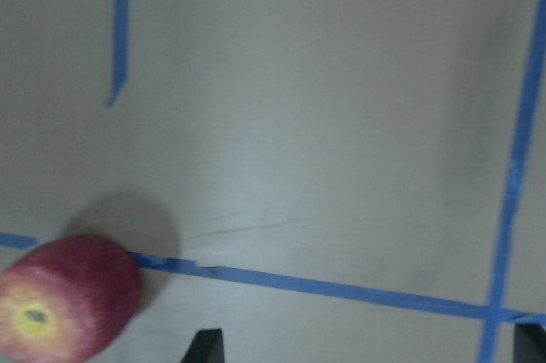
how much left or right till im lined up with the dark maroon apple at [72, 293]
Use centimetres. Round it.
left: 15 cm
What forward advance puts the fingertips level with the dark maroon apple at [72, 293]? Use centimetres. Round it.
roughly 10 cm
